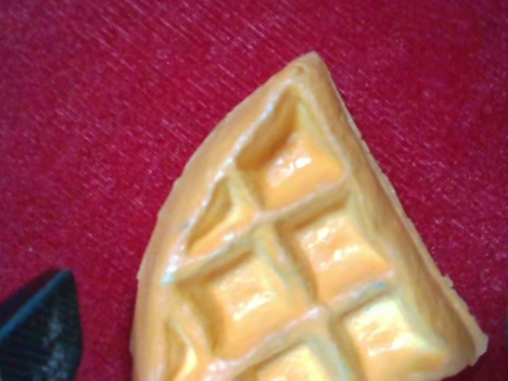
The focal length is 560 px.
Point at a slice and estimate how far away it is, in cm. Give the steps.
Location: (287, 269)
Endpoints: (134, 359), (398, 203)
Span in the image = sqrt((398 - 134)^2 + (359 - 203)^2) = 307 px
Real span: about 6.7 cm
Depth = focal length * real span / span in the image = 560 * 6.7 / 307 = 12.2 cm
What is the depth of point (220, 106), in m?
0.151
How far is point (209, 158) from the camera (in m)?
0.120
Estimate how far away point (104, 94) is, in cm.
15.1
